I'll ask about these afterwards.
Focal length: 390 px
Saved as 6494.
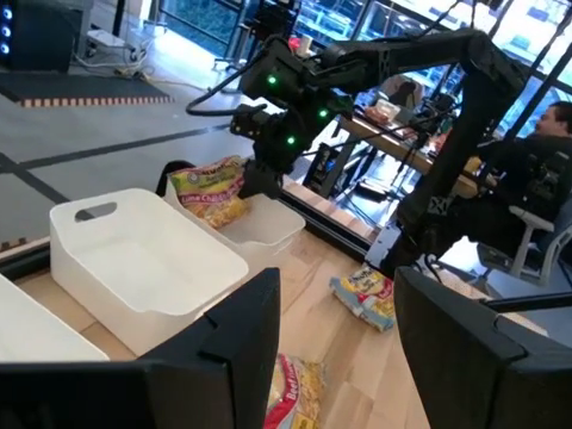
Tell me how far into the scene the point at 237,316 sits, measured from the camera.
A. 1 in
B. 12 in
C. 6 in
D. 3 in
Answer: D
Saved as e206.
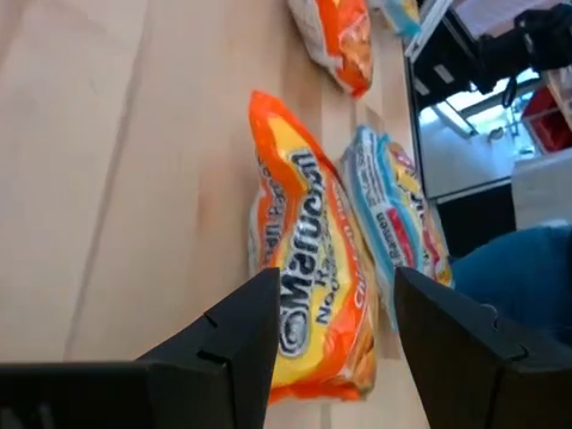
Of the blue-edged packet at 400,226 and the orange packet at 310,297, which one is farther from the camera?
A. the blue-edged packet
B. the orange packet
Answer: A
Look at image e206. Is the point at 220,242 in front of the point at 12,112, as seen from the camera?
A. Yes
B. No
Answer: B
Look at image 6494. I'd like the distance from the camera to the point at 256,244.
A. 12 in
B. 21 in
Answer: B
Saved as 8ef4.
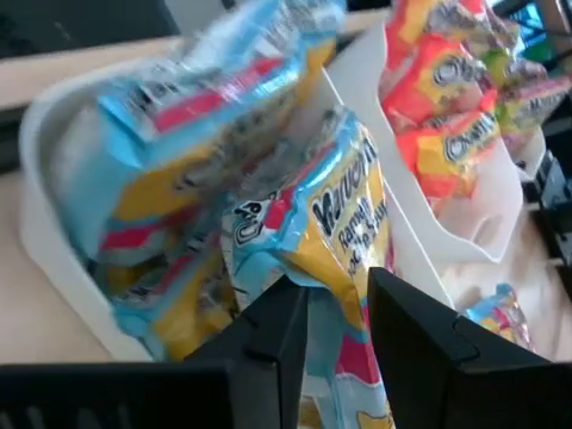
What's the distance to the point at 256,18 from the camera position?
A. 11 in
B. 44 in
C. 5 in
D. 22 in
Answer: C
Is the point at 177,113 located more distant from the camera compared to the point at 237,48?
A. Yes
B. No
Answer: B
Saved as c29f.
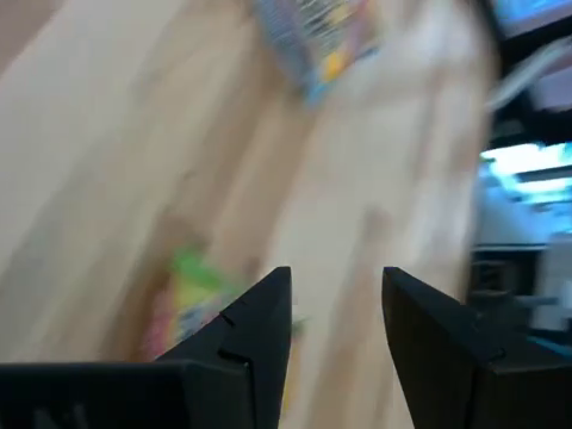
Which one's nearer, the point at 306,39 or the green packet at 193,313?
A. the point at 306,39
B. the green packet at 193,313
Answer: B
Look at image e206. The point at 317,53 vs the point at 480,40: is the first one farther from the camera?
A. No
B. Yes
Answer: A
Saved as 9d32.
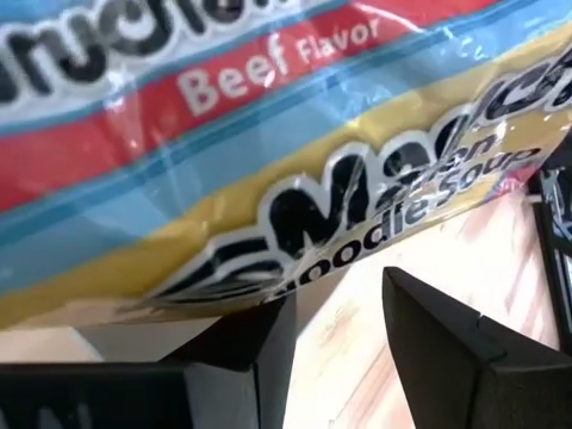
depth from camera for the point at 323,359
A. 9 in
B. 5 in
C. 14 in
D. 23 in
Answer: A
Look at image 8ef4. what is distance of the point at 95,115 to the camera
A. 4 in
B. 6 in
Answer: A
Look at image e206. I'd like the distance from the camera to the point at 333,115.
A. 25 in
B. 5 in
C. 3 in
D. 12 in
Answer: D
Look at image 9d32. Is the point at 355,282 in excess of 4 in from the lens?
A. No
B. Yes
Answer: B
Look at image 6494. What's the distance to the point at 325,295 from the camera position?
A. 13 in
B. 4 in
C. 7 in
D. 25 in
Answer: D
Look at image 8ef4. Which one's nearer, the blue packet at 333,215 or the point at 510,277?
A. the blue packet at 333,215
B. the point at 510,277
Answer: A
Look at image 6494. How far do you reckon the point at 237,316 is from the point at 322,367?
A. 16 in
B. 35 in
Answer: A
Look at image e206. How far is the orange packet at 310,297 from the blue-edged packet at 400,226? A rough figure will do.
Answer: 4 in
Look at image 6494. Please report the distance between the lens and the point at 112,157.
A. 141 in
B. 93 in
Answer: B
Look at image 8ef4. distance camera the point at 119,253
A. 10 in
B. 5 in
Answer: B
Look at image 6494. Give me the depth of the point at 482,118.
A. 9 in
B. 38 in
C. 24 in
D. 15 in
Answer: C
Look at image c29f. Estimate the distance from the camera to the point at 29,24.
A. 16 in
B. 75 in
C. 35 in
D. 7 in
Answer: D
